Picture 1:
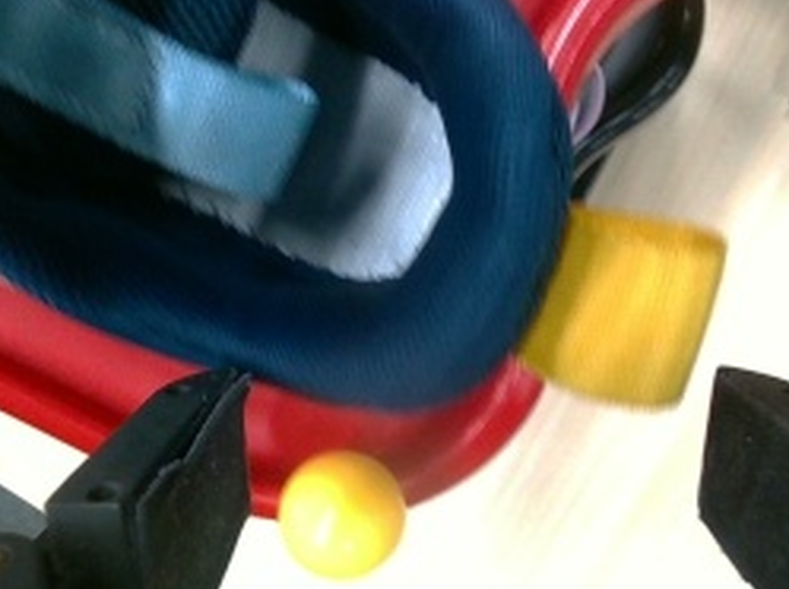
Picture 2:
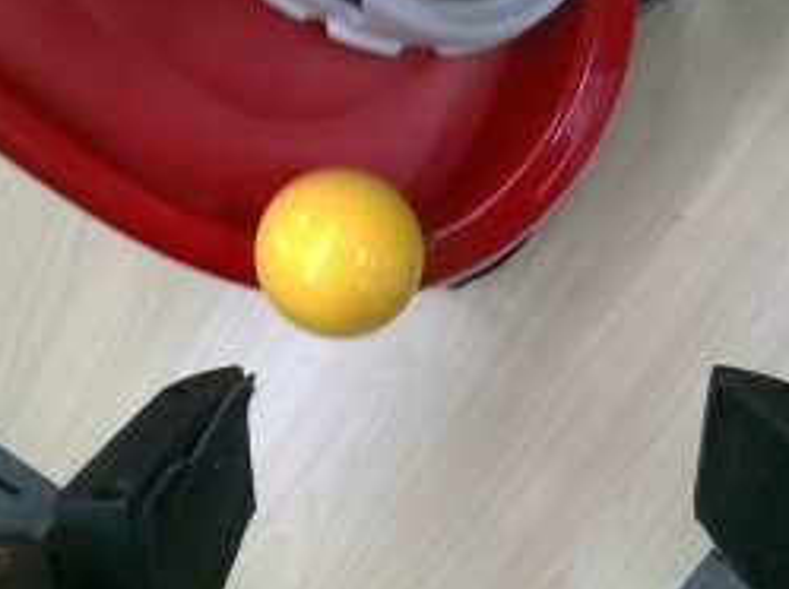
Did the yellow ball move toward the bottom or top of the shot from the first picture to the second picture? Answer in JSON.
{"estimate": "top"}

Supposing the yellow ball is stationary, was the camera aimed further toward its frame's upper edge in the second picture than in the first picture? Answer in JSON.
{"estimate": "no"}

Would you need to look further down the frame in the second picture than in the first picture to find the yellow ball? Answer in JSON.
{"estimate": "no"}

